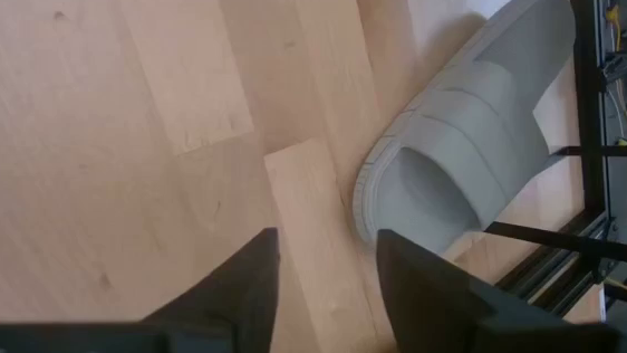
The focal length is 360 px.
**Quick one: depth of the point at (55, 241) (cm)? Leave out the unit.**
15.2

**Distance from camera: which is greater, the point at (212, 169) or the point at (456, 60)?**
point at (456, 60)

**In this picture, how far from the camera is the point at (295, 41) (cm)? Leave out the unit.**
21.1

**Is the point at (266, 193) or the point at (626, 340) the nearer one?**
point at (626, 340)

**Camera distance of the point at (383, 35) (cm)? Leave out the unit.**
24.7

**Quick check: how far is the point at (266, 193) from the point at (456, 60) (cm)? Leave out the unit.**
17.5

